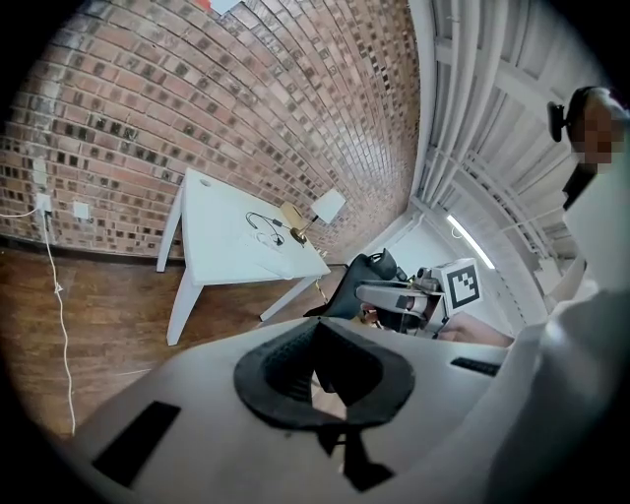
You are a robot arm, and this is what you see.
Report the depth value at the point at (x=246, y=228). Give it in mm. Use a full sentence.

The point at (x=246, y=228) appears at a camera distance of 587 mm.

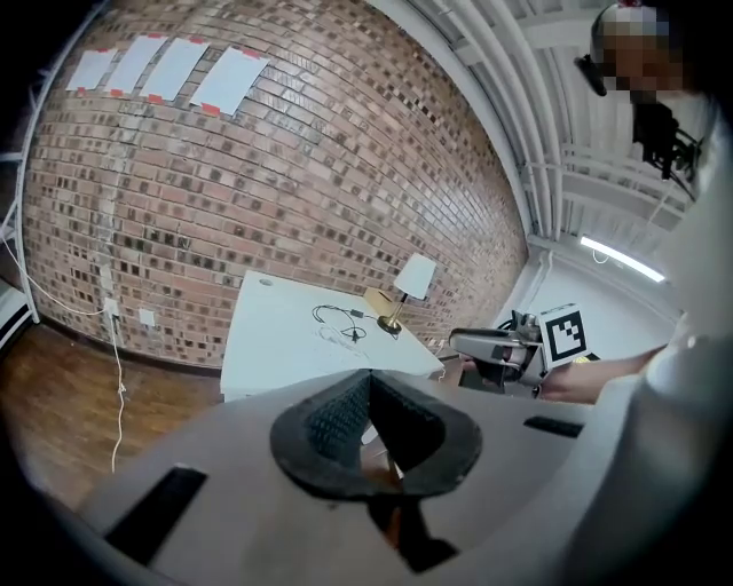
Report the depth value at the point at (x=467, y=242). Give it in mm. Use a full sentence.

The point at (x=467, y=242) appears at a camera distance of 1409 mm.

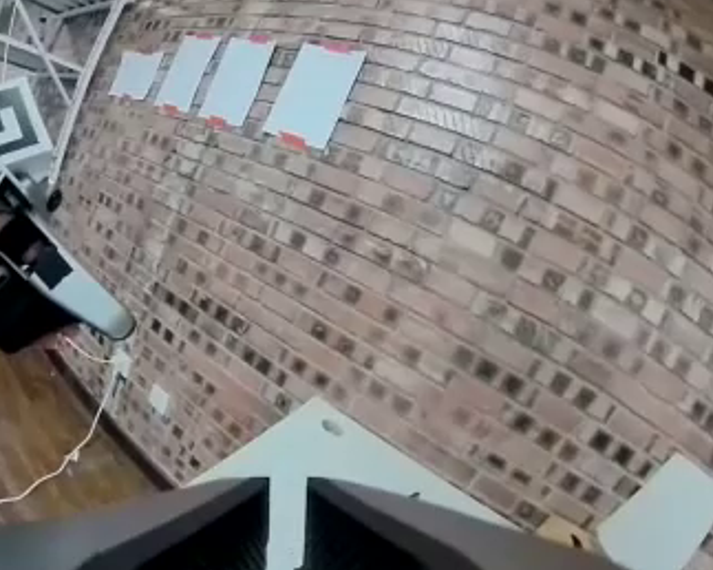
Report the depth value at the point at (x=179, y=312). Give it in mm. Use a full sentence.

The point at (x=179, y=312) appears at a camera distance of 991 mm.

